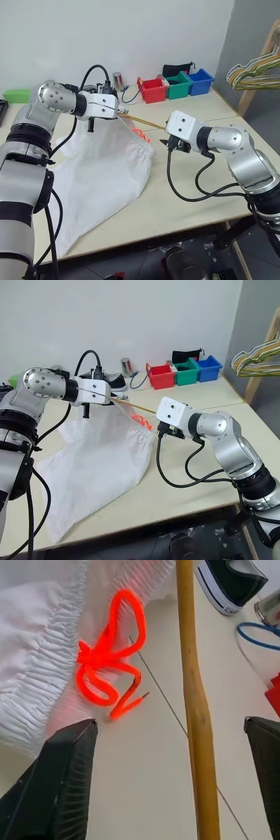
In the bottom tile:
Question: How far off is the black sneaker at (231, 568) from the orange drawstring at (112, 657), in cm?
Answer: The distance separating the orange drawstring at (112, 657) and the black sneaker at (231, 568) is roughly 40.5 cm.

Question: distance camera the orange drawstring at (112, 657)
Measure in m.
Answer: Measured from the camera, the orange drawstring at (112, 657) is 0.186 m away.

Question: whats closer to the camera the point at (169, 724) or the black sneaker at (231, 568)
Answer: Comparing the point at (169, 724) and the black sneaker at (231, 568), the smaller distance from the camera belongs to the point at (169, 724).

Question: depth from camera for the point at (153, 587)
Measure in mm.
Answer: Measured from the camera, the point at (153, 587) is 174 mm away.

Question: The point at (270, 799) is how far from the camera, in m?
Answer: The point at (270, 799) lies at roughly 0.087 m from the camera.

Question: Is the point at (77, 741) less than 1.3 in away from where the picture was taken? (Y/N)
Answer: N

